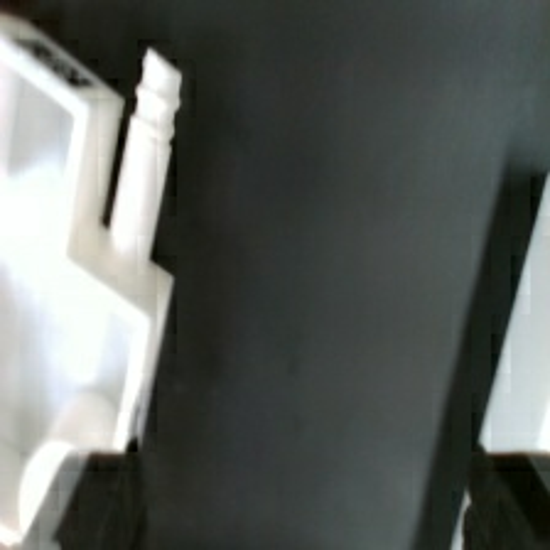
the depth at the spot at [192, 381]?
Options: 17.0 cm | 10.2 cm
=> 17.0 cm
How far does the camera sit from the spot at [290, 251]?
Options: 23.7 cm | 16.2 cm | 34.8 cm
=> 16.2 cm
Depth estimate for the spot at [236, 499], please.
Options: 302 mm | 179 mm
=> 179 mm
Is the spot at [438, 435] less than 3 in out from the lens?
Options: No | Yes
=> No
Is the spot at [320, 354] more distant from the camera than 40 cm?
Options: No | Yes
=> No
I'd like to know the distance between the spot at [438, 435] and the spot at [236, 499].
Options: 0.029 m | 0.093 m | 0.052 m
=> 0.093 m
